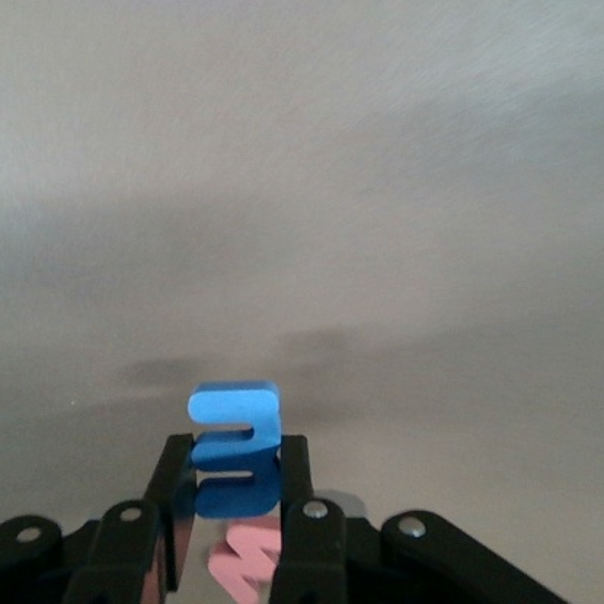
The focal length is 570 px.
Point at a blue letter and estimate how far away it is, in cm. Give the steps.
Position in the image: (236, 444)
Edge pixels: (234, 381), (237, 517)
Size in the image = √((237 − 234)² + (517 − 381)²) = 136 px
Real size ≈ 3.7 cm
Distance from the camera = focal length × real size ÷ size in the image = 570 × 3.7 ÷ 136 = 15.5 cm
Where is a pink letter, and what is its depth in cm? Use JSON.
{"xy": [249, 563], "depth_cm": 20.9}
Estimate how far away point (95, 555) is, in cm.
10.0
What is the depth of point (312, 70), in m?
0.186
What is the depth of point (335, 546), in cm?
10.3
